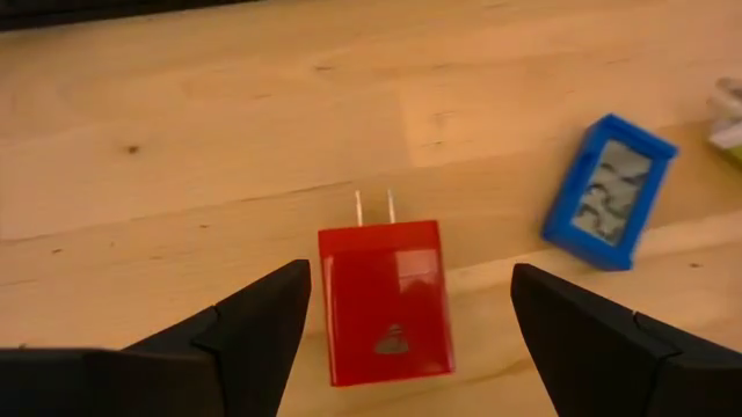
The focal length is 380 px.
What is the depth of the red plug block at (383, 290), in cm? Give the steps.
True size ≈ 5.2 cm
Edges: (377, 224), (393, 380)
Apparent size = √((393 − 377)² + (380 − 224)²) = 157 px
Depth = focal length × true size / apparent size = 380 × 5.2 / 157 = 12.6 cm
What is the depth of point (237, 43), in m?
0.174
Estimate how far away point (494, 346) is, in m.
0.155
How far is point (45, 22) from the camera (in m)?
0.169
